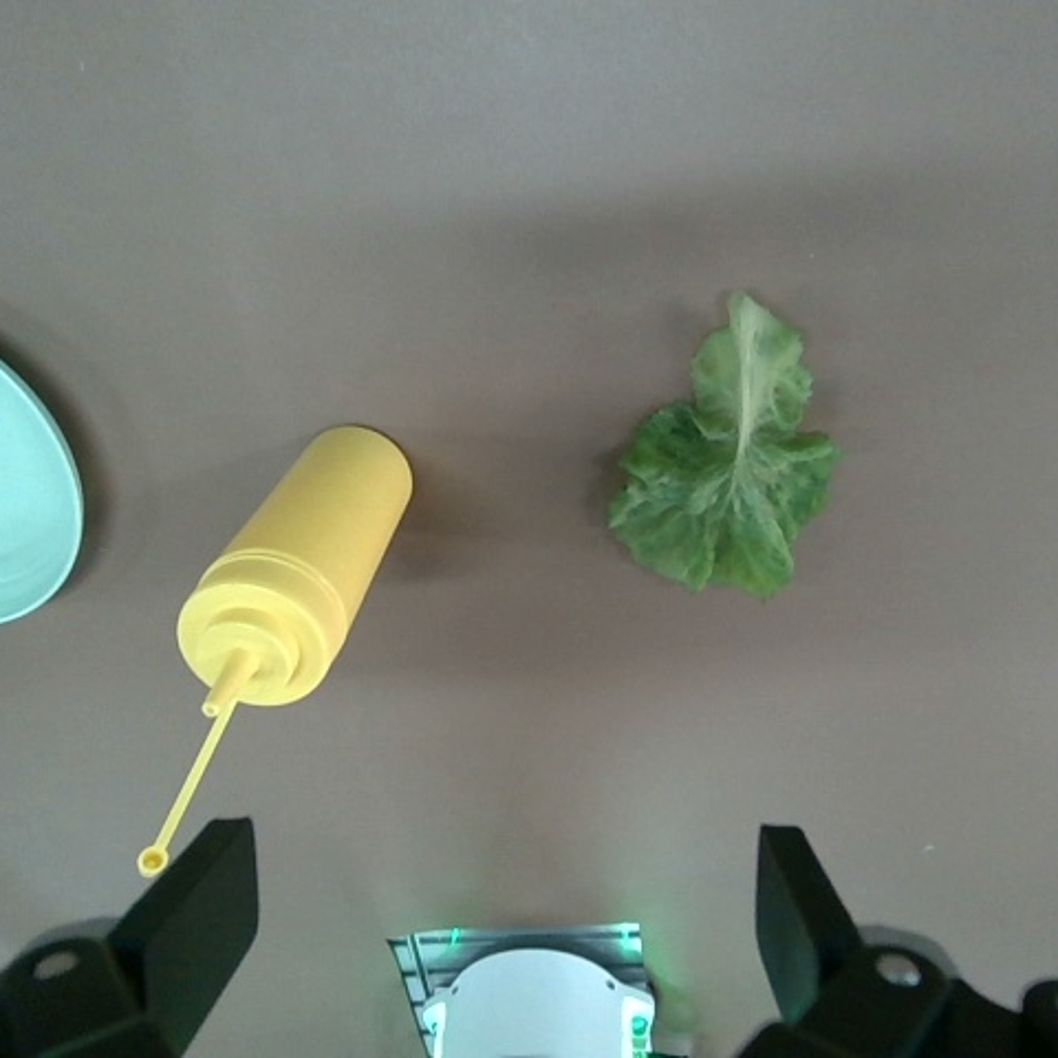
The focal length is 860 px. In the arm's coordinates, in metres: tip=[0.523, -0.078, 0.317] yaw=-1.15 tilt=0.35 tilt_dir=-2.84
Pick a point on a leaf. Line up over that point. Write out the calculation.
Leaf: at (726, 483)
Where the gripper would land: (568, 376)
Error right in the picture ≈ 0.084 m
Error up in the picture ≈ -0.054 m
Picture right, in the arm's axes = (cos(yaw), sin(yaw)) = (cos(-1.15), sin(-1.15)) = (0.408, -0.913)
Picture up, in the arm's axes = (-sin(yaw), cos(yaw)) = (0.913, 0.408)
Move = error right × picture right + error up × picture up = 0.084 × (0.408, -0.913) + (-0.054) × (0.913, 0.408) = (-0.015, -0.099) m
New position = tip + move = (0.523, -0.078) + (-0.015, -0.099) = (0.508, -0.177) m
Distance to move = √((-0.015)² + (-0.099)²) = 0.100 m
Already lined up (within 0.02 m)? 0.100 ≥ 0.02, so no
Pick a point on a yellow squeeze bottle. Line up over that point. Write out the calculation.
Yellow squeeze bottle: at (265, 622)
Where the gripper would land: (568, 376)
Error right in the picture ≈ -0.110 m
Error up in the picture ≈ -0.047 m
Picture right, in the arm's axes = (cos(yaw), sin(yaw)) = (cos(-1.15), sin(-1.15)) = (0.408, -0.913)
Picture up, in the arm's axes = (-sin(yaw), cos(yaw)) = (0.913, 0.408)
Move = error right × picture right + error up × picture up = -0.110 × (0.408, -0.913) + (-0.047) × (0.913, 0.408) = (-0.088, 0.081) m
New position = tip + move = (0.523, -0.078) + (-0.088, 0.081) = (0.435, 0.003) m
Distance to move = √((-0.088)² + 0.081²) = 0.120 m
Already lined up (within 0.02 m)? 0.120 ≥ 0.02, so no
